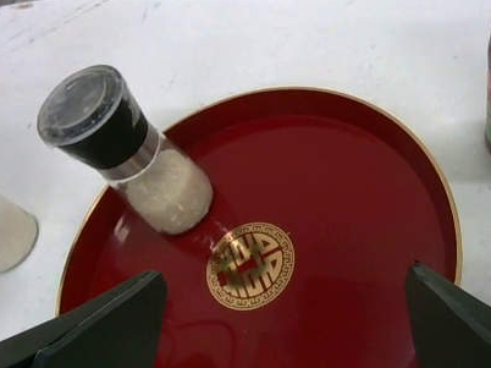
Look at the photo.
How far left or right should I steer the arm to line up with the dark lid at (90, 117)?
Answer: 119 millimeters to the left, more or less.
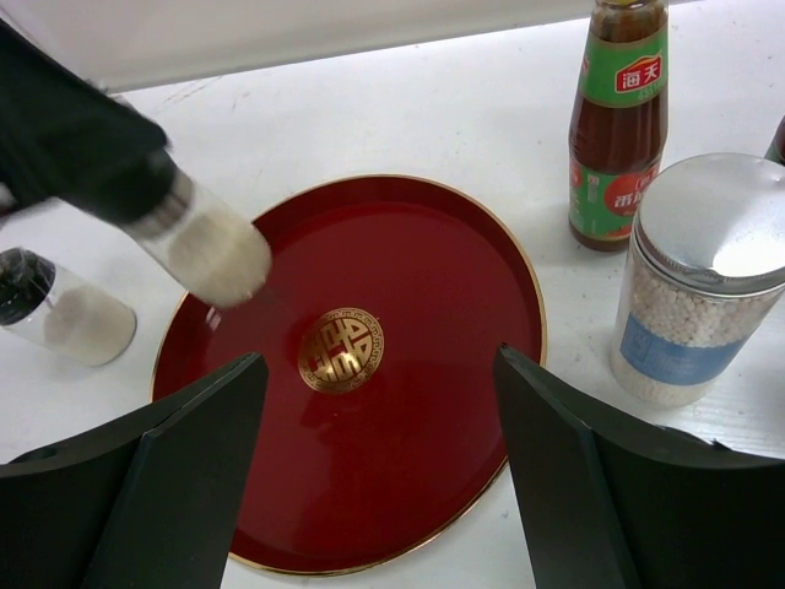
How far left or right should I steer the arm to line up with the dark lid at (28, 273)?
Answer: 273 millimeters to the left, more or less.
